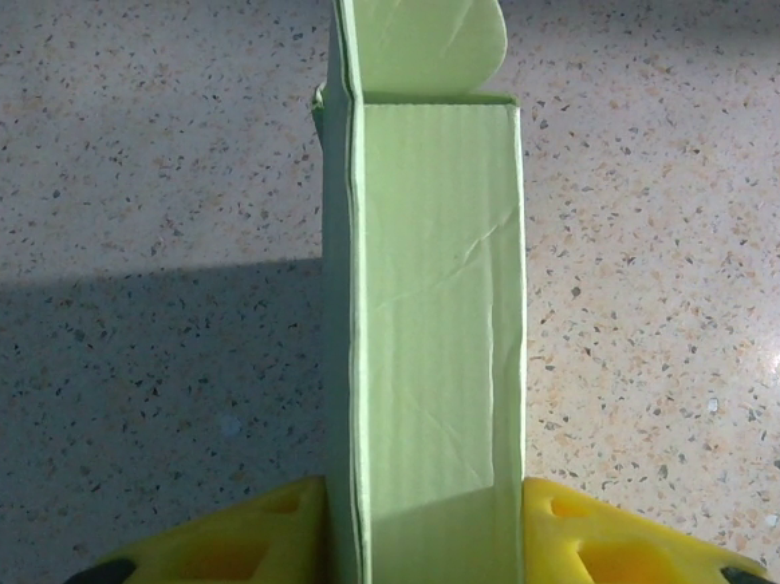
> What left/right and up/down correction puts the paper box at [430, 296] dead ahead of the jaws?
Right 0.0 inches, then up 1.6 inches
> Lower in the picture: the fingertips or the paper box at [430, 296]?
The fingertips
